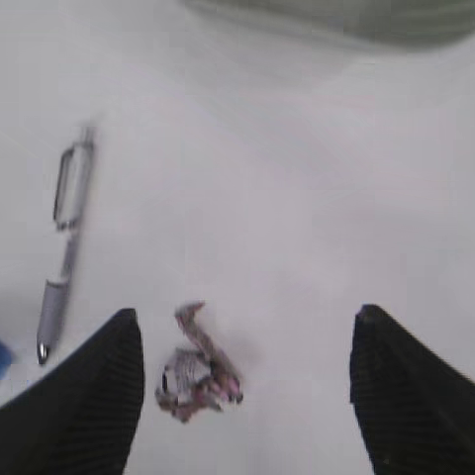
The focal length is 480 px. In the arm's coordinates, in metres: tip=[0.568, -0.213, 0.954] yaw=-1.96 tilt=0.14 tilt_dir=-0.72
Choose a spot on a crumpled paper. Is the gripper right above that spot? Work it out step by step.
Crumpled paper: pixel (194, 371)
Going straight down, the gripper lands at: (227, 178)
Offset right in the picture: about -0.022 m
Offset up in the picture: about -0.110 m
Picture right, in the arm's axes = (cos(yaw), sin(yaw)) = (cos(-1.96), sin(-1.96)) = (-0.379, -0.925)
Picture up, in the arm's axes = (-sin(yaw), cos(yaw)) = (0.925, -0.379)
Move = offset right * picture right + offset up * picture up = -0.022 * (-0.379, -0.925) + (-0.110) * (0.925, -0.379) = (-0.093, 0.062) m
Target = tip + move = (0.568, -0.213) + (-0.093, 0.062) = (0.475, -0.151) m
Length of the move = sqrt((-0.093)^2 + 0.062^2) = 0.112 m
Lined up (within 0.02 m)? 0.112 >= 0.02, so no
